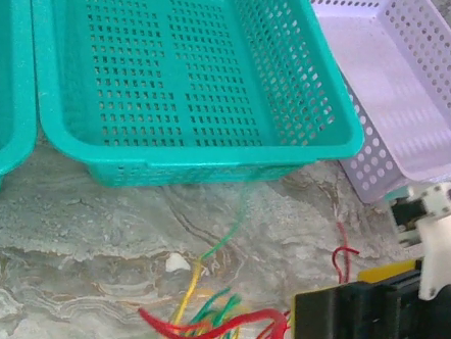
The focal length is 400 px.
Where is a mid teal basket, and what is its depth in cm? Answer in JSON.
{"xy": [179, 78], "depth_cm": 44.8}
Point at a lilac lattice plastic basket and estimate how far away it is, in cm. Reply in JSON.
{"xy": [433, 116], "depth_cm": 60.4}
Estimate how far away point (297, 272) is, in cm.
40.2
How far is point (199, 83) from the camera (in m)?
0.46
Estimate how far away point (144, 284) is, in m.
0.34
